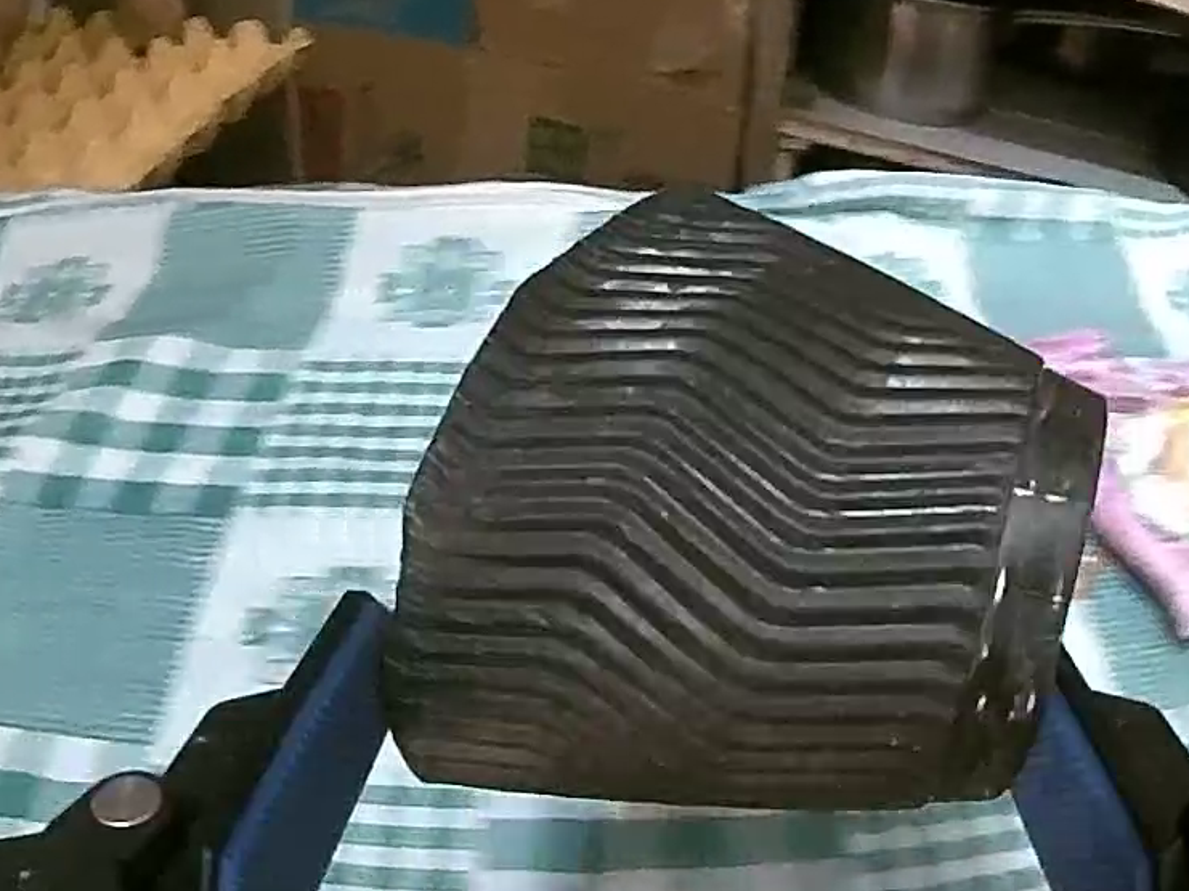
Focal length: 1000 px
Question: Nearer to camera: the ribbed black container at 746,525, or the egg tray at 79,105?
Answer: The ribbed black container

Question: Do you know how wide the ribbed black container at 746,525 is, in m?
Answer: 0.073 m

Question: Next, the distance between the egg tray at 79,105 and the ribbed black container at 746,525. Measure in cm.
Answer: 64.2 cm

